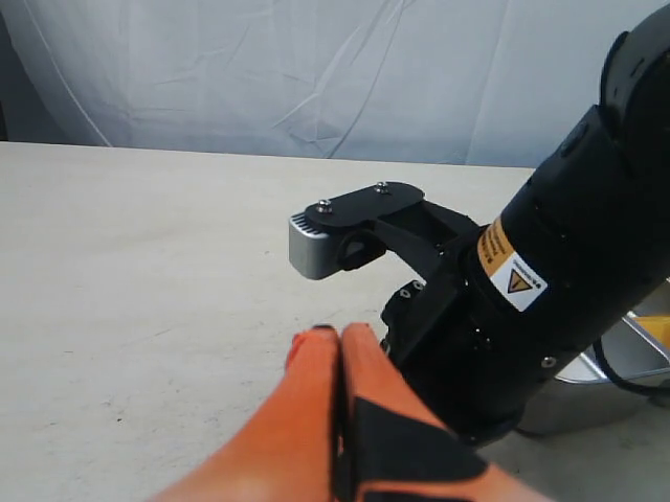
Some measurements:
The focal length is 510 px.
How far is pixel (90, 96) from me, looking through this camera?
Roughly 695 mm.

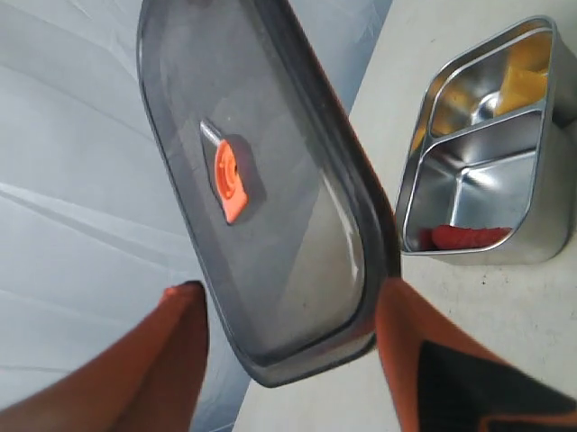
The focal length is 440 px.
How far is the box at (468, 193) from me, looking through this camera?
Roughly 452 mm.

